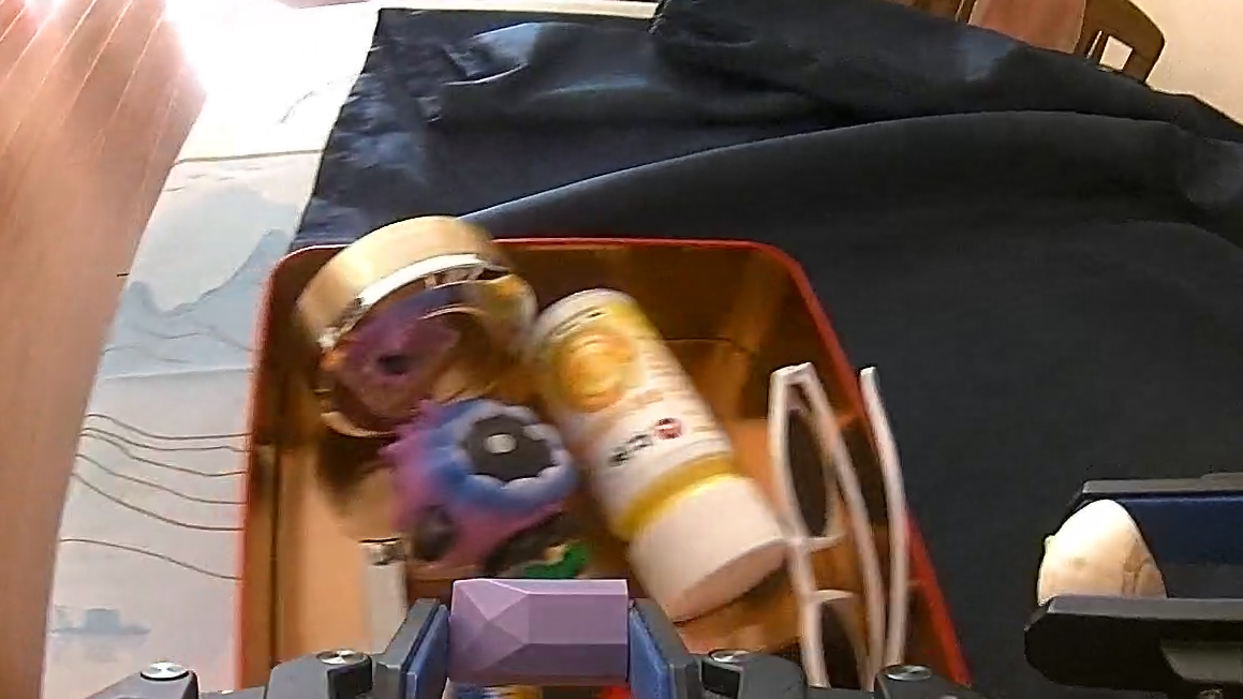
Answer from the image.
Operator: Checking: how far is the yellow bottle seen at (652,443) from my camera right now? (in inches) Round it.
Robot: Roughly 9in from the viewpoint.
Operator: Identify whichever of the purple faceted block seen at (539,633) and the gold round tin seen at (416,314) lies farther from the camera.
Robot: The gold round tin is farther.
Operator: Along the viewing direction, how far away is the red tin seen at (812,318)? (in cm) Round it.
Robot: I'd say 26cm.
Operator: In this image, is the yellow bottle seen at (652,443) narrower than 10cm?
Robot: Yes.
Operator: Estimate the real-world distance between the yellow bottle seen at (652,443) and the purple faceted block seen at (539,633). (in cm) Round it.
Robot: Best guess: 10cm.
